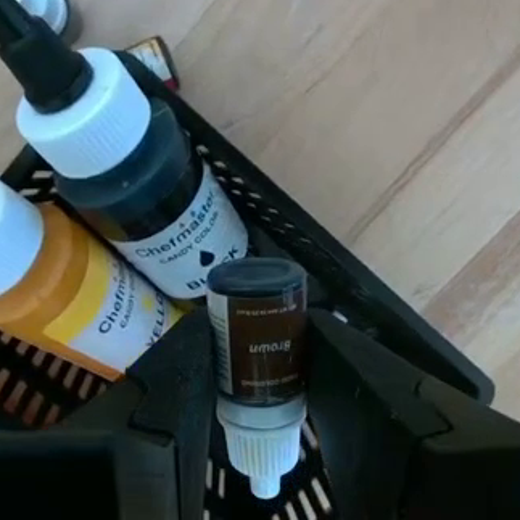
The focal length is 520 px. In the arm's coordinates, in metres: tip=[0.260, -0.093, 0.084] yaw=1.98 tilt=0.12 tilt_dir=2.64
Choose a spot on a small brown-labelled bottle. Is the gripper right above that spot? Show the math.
Small brown-labelled bottle: at (258, 342)
Where the gripper would land: (255, 326)
Offset right in the picture ≈ -0.004 m
Offset up in the picture ≈ 0.007 m, ignoring height (the point only appears below the landing spot because of the viewpoint)
Picture right, in the arm's axes = (cos(yaw), sin(yaw)) = (cos(1.98), sin(1.98)) = (-0.398, 0.917)
Picture up, in the arm's axes = (-sin(yaw), cos(yaw)) = (-0.917, -0.398)
Move = offset right × picture right + offset up × picture up = -0.004 × (-0.398, 0.917) + 0.007 × (-0.917, -0.398) = (-0.005, -0.006) m
Target = tip + move = (0.260, -0.093) + (-0.005, -0.006) = (0.255, -0.099) m
Length of the move = √((-0.005)² + (-0.006)²) = 0.008 m
Lined up (within 0.02 m)? 0.008 < 0.02, so yes
